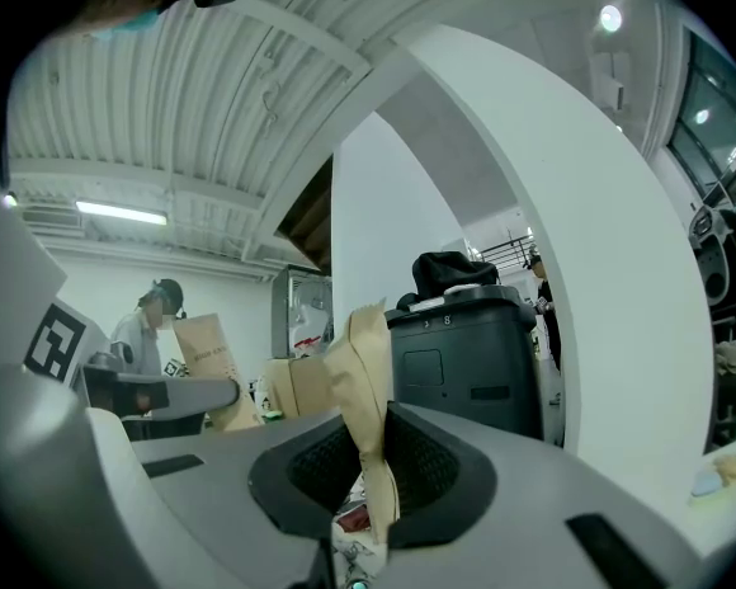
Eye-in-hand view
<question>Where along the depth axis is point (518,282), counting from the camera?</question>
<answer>4.60 meters</answer>
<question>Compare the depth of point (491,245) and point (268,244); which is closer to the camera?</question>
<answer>point (268,244)</answer>
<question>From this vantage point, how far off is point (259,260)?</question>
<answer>2.60 meters</answer>
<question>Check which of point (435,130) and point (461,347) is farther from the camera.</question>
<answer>point (435,130)</answer>
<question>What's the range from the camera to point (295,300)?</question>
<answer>1.63 meters</answer>
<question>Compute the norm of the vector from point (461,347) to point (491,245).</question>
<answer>6.24 meters</answer>
